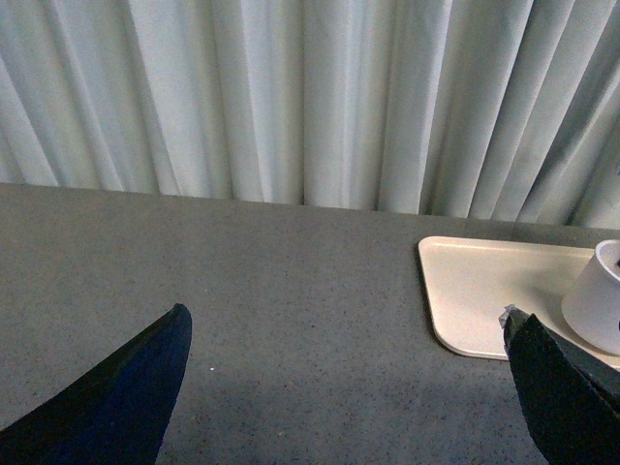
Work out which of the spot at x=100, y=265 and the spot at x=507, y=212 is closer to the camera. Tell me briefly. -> Pretty sure it's the spot at x=100, y=265.
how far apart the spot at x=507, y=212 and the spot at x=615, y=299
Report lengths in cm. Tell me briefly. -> About 31 cm, straight-line.
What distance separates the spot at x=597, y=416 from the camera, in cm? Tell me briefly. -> Depth: 7 cm.
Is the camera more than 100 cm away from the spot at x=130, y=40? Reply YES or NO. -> NO
